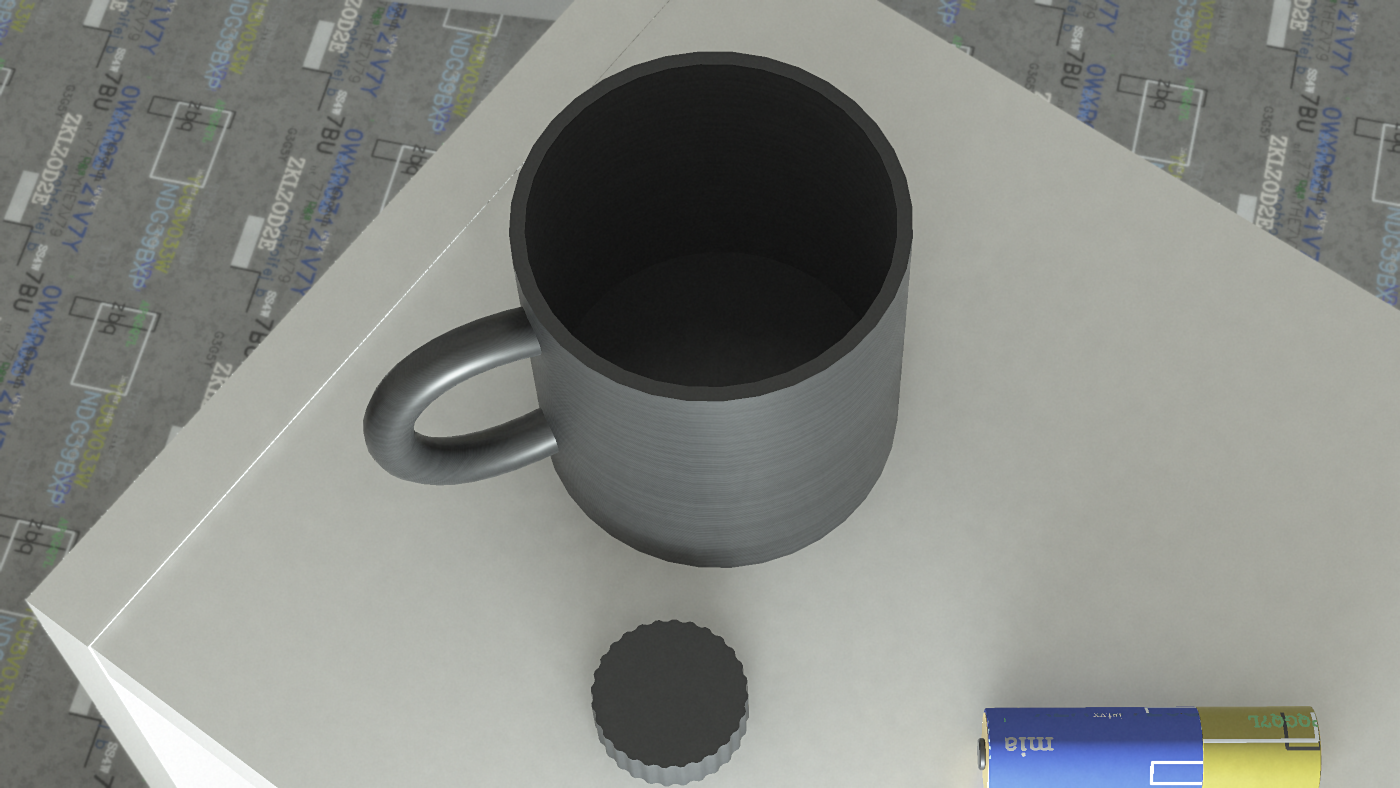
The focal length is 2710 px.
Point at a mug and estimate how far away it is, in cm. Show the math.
Pixel: (692, 285)
Edge pixels: (599, 525), (744, 54)
Size in pixels = sqrt((744 - 599)^2 + (525 - 54)^2) = 493 px
True size ≈ 10.5 cm
Distance = focal length * true size / size in pixels = 2710 * 10.5 / 493 = 57.7 cm
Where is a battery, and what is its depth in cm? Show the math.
Pixel: (1150, 747)
Edge pixels: (977, 747), (1320, 747)
Size in pixels = 1320 - 977 = 343 px
True size ≈ 6.7 cm
Distance = focal length * true size / size in pixels = 2710 * 6.7 / 343 = 52.9 cm
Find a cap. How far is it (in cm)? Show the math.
Pixel: (670, 702)
Edge pixels: (592, 702), (748, 702)
Size in pixels = 748 - 592 = 156 px
True size ≈ 3.1 cm
Distance = focal length * true size / size in pixels = 2710 * 3.1 / 156 = 53.9 cm
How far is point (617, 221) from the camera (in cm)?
57.2
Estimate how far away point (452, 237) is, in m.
0.605
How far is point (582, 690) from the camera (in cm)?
55.7
